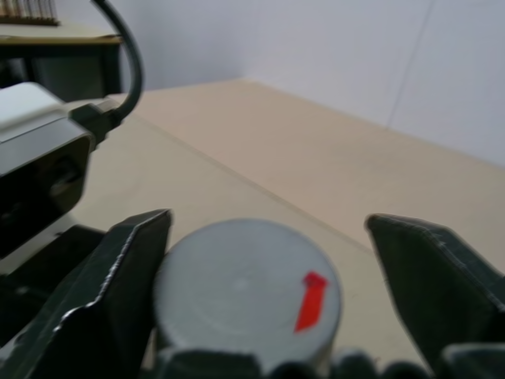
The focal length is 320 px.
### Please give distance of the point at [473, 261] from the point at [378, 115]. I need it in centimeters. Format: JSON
{"result_cm": 61.9}

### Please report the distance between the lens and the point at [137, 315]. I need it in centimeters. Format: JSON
{"result_cm": 6.8}

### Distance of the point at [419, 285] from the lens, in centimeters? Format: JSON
{"result_cm": 7.5}

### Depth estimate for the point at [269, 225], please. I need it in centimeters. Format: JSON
{"result_cm": 8.9}

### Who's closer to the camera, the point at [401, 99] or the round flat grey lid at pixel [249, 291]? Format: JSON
{"result": "round flat grey lid at pixel [249, 291]"}

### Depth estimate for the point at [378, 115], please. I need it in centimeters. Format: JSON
{"result_cm": 62.9}

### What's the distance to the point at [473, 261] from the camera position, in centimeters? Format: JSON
{"result_cm": 6.5}

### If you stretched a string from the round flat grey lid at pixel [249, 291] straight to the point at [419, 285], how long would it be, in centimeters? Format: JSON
{"result_cm": 4.0}

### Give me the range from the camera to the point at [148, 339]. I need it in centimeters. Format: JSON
{"result_cm": 7.3}

